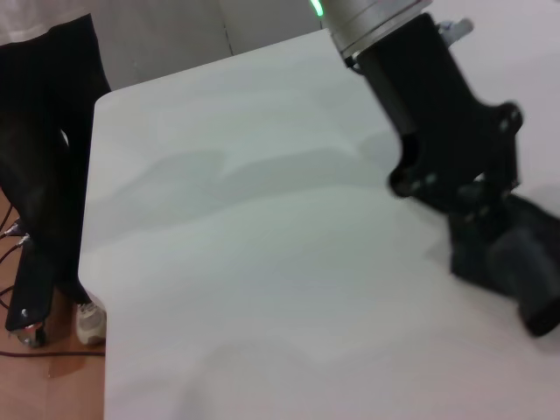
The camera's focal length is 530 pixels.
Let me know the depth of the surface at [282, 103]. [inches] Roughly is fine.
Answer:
roughly 23 in
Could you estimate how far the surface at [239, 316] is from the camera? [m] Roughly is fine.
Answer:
roughly 0.35 m
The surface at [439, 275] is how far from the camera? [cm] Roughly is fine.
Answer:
roughly 35 cm
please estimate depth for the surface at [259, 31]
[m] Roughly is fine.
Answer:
roughly 1.99 m
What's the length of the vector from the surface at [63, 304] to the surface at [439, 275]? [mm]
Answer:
roughly 1412 mm
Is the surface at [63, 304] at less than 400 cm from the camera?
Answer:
yes
